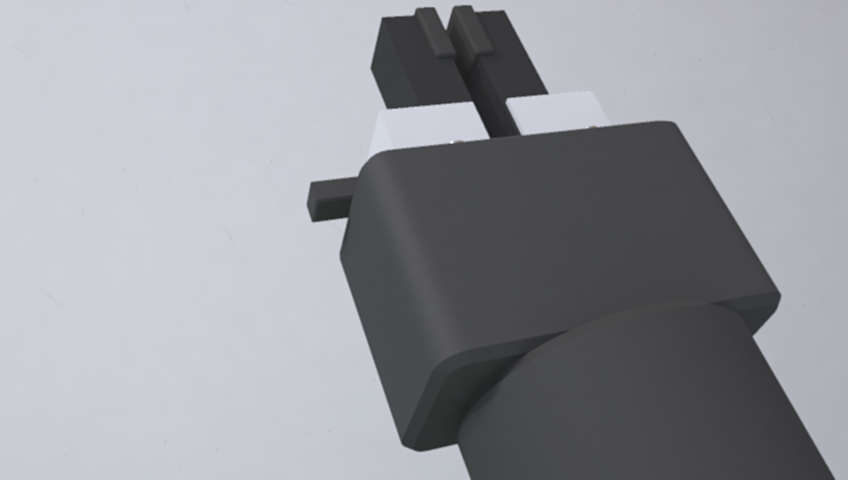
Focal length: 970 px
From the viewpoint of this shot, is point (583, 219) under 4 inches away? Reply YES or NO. NO
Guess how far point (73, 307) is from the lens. about 50.1 inches
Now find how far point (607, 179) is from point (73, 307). about 46.4 inches
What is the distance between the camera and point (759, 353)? about 7.3 inches
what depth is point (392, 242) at about 7.6 inches
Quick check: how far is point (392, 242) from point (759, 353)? about 2.9 inches
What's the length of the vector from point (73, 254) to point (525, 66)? about 46.0 inches
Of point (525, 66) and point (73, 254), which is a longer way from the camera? point (73, 254)
